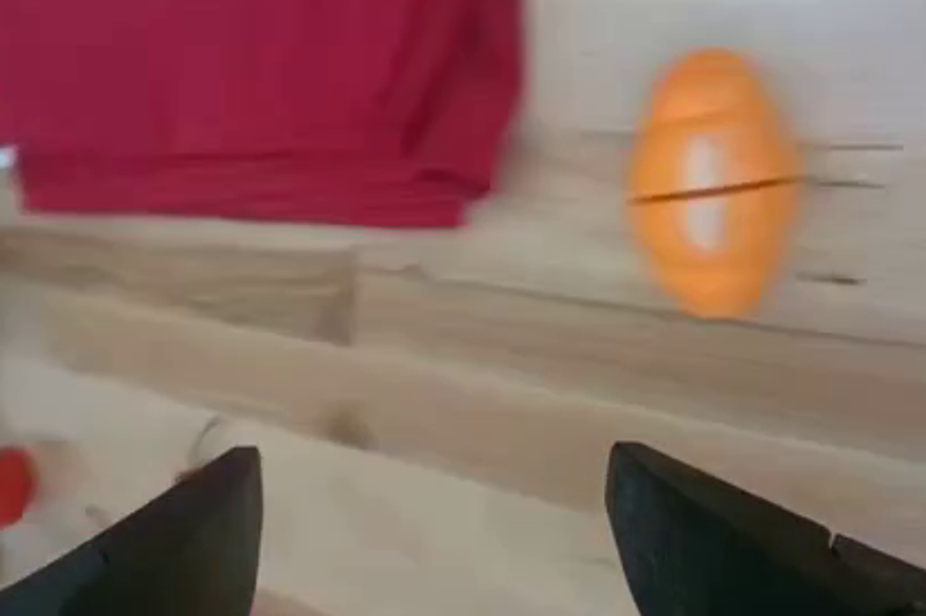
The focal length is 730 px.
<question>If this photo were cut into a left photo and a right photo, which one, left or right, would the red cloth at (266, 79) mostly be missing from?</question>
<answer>Right</answer>
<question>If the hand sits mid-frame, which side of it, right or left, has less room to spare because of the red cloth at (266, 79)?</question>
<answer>Left</answer>
